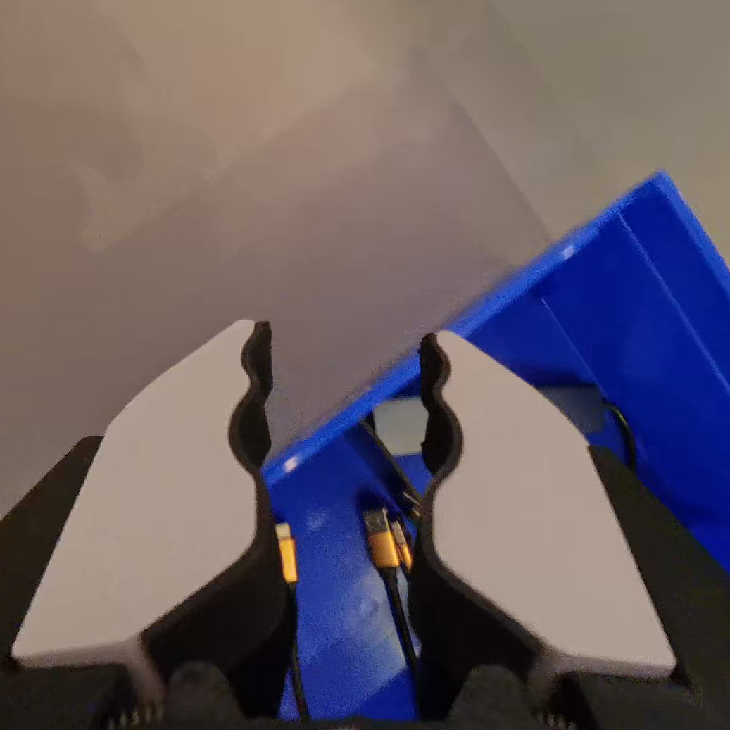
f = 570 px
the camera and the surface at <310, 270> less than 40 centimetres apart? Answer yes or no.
Yes
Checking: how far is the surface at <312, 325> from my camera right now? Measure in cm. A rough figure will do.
29
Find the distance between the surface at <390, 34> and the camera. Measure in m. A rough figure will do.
0.30
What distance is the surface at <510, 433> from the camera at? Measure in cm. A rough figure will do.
9
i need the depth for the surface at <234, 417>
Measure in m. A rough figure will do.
0.09
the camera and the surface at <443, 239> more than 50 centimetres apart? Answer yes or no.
No
